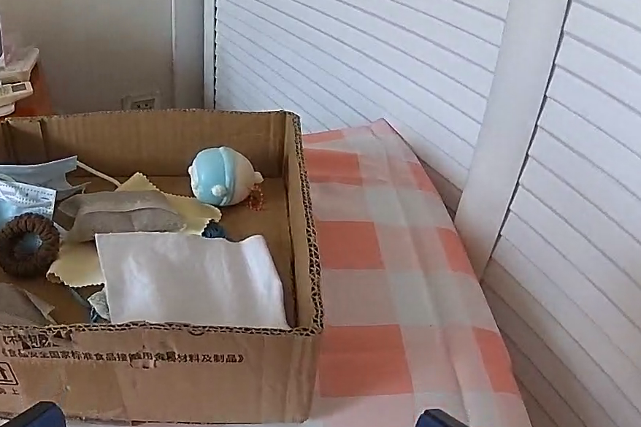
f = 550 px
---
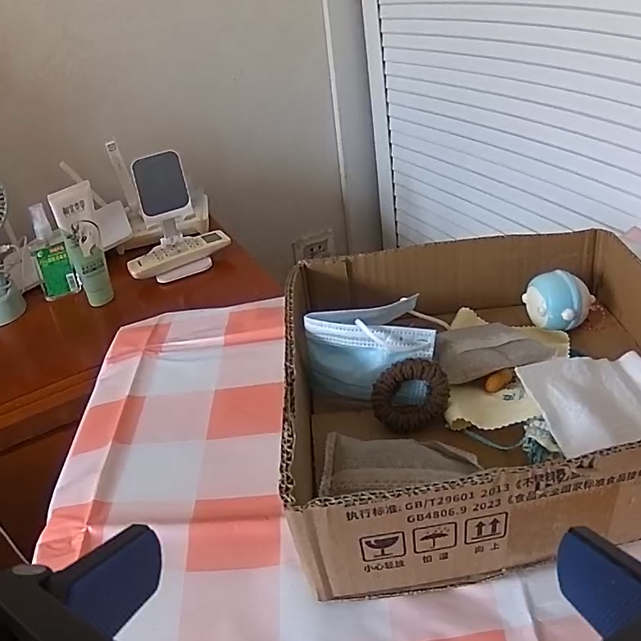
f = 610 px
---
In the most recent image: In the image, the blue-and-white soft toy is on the right.
